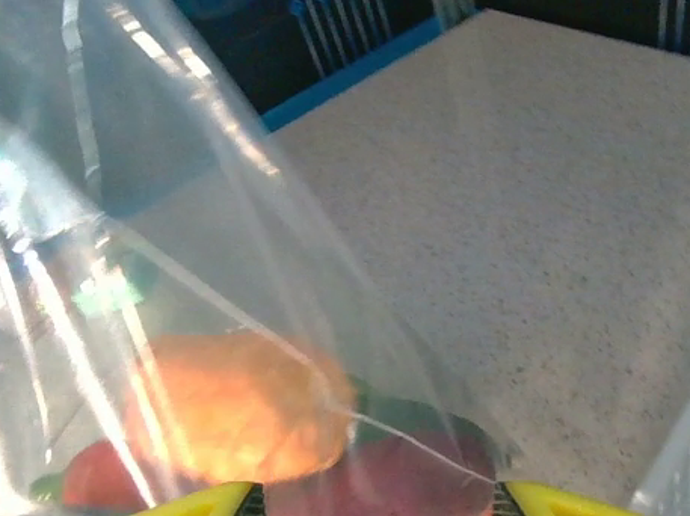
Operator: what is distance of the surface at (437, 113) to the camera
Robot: 62.2 centimeters.
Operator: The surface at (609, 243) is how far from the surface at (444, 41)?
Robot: 42.7 centimeters.
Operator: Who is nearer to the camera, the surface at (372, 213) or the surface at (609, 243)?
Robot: The surface at (609, 243).
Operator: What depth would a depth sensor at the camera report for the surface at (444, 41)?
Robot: 74.5 centimeters.
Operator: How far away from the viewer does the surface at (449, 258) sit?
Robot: 45.5 centimeters.
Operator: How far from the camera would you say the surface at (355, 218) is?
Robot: 53.3 centimeters.
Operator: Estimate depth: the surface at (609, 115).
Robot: 52.1 centimeters.
